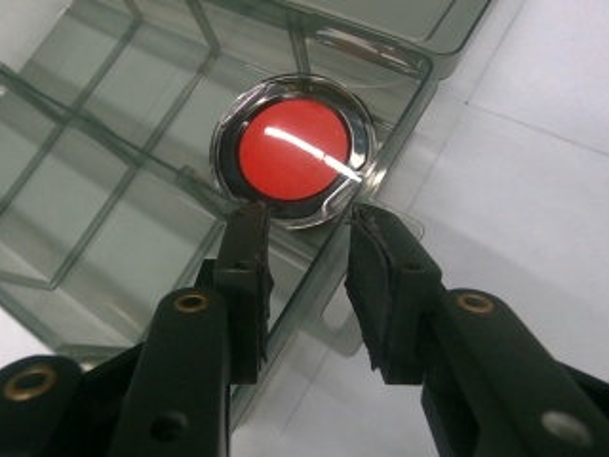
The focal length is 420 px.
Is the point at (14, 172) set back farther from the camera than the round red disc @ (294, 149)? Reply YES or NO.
YES
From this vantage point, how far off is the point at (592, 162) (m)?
Around 0.147 metres.
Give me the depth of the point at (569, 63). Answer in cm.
Close to 15.8 centimetres.
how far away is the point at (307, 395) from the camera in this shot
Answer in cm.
Estimated at 14.0 centimetres.
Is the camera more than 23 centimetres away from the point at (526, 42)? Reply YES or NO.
NO
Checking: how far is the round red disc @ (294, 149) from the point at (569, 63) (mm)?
Estimated: 107 millimetres.
